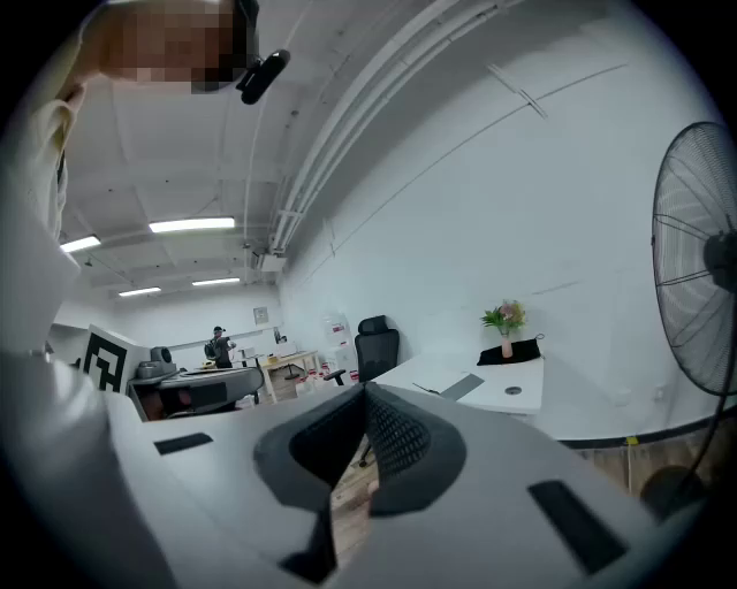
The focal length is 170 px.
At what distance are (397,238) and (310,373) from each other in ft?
7.146

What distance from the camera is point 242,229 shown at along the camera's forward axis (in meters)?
2.895

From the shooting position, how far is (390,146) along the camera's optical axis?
4.358 feet

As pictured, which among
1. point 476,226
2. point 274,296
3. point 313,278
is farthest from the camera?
point 274,296

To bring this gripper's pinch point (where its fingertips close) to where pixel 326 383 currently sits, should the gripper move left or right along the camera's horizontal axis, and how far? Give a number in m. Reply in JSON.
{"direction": "left", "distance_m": 0.535}

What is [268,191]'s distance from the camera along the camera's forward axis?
2.399m

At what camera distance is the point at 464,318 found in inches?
42.27

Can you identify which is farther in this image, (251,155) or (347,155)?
(347,155)

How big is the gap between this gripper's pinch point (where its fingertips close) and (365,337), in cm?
163.4

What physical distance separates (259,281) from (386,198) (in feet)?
16.054

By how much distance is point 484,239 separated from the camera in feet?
2.995

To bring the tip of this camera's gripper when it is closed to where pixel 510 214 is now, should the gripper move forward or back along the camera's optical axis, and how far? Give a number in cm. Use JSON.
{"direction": "forward", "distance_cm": 65.7}

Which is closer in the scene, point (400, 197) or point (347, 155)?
point (400, 197)

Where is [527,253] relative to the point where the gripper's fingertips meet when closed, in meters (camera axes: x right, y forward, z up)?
(0.875, 0.624, 0.291)

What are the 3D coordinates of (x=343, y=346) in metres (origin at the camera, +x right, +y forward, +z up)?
(-0.296, 2.082, -0.610)

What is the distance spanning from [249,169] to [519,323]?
2.838 meters

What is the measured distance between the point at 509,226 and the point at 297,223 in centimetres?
248.0

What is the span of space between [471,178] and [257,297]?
559.2 cm

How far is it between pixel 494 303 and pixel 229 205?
3.737 meters

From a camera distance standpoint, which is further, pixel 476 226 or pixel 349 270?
pixel 349 270

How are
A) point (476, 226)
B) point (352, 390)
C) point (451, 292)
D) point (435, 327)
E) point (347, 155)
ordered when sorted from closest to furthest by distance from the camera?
point (352, 390) → point (476, 226) → point (451, 292) → point (435, 327) → point (347, 155)

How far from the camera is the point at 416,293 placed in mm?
1364

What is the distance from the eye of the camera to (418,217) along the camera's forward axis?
1251 millimetres

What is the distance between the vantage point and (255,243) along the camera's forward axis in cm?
319.5

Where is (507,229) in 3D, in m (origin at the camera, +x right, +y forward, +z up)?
(0.793, 0.796, 0.387)

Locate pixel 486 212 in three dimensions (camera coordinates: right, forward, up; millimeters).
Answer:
(717, 869, 516)

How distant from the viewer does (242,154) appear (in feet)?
5.023
